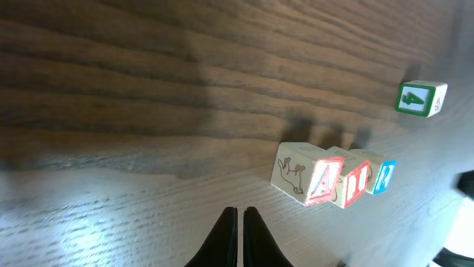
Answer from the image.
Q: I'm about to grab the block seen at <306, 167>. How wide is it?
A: My estimate is 40 millimeters.
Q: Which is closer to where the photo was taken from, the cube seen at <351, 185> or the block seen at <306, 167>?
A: The block, I think.
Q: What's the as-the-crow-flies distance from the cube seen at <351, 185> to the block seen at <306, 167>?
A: Roughly 51 millimeters in a straight line.
